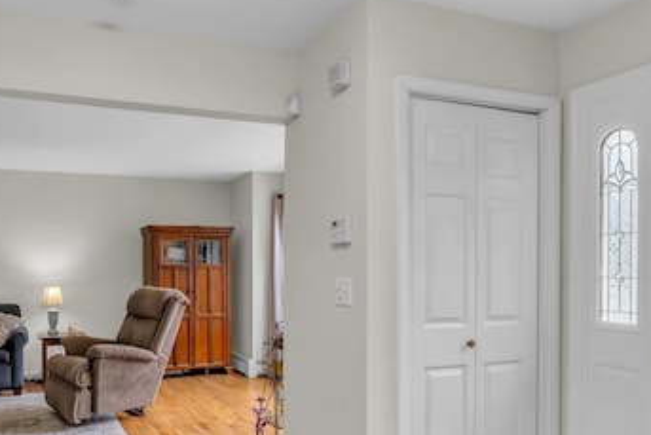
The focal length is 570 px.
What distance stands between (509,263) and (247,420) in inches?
105

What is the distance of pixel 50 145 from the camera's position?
16.4 feet

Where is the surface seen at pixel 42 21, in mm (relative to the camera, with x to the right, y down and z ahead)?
(-1273, -875, 2491)

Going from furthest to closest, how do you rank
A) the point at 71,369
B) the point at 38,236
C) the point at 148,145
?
1. the point at 38,236
2. the point at 148,145
3. the point at 71,369

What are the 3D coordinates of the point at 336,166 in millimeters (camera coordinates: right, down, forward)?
(37, -225, 2658)

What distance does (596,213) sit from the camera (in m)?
2.82

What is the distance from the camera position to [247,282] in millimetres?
6737

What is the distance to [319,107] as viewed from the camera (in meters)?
2.83

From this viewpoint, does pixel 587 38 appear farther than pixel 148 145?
No

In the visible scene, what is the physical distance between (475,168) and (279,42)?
1.14m

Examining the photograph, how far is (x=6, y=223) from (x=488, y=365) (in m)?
5.44

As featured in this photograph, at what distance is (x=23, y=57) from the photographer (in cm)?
244

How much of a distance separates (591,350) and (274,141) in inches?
125

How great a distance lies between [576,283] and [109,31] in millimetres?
2483

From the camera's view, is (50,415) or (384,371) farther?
(50,415)

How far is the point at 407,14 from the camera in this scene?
2.63 m

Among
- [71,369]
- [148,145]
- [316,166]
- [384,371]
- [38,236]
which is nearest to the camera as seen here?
[384,371]

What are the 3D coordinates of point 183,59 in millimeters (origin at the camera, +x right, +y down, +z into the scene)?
(-703, -760, 2779)

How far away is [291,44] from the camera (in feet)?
9.79

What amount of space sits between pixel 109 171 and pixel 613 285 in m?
5.30

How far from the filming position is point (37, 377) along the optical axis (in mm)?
5914

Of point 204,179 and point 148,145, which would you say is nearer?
point 148,145

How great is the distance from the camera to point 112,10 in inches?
98.3
